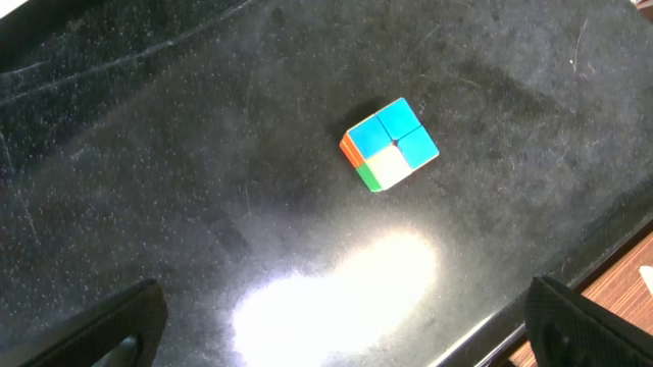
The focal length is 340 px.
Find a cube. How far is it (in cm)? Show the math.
Pixel: (389, 147)
Endpoints: (368, 117), (407, 176)
Size in pixels = sqrt((407 - 368)^2 + (176 - 117)^2) = 71 px
Physical size: about 5.1 cm
Distance = focal length * physical size / size in pixels = 340 * 5.1 / 71 = 24.4 cm
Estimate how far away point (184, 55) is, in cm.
28.8
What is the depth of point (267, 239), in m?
0.285
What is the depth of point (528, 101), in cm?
30.7
